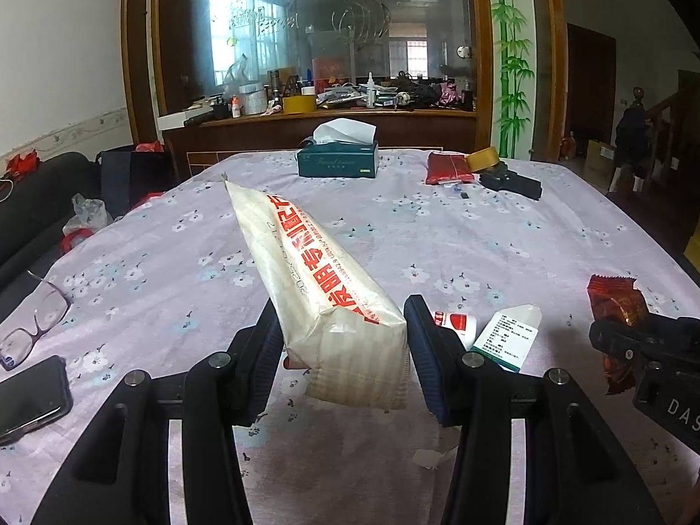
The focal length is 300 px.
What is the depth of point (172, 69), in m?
1.02
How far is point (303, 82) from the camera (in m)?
0.95
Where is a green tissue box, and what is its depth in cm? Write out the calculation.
Pixel: (330, 159)
Edge pixels: (297, 159), (378, 160)
Apparent size = sqrt((378 - 297)^2 + (160 - 159)^2) = 81 px
Actual size ≈ 15.2 cm
Depth = focal length * actual size / apparent size = 300 * 15.2 / 81 = 56.3 cm
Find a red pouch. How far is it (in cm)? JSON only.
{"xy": [444, 167], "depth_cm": 53.7}
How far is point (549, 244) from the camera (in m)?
0.31
